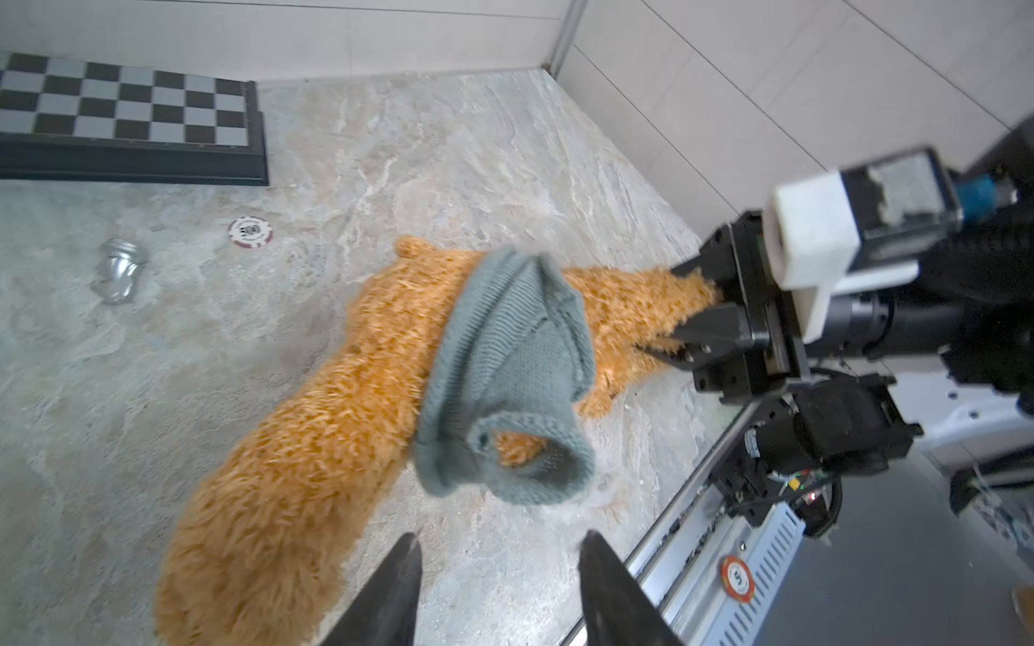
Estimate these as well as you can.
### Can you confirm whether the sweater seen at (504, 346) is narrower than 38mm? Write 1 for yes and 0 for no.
0

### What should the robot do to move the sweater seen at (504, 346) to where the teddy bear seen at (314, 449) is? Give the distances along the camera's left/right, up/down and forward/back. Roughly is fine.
71mm left, then 35mm down, then 23mm back

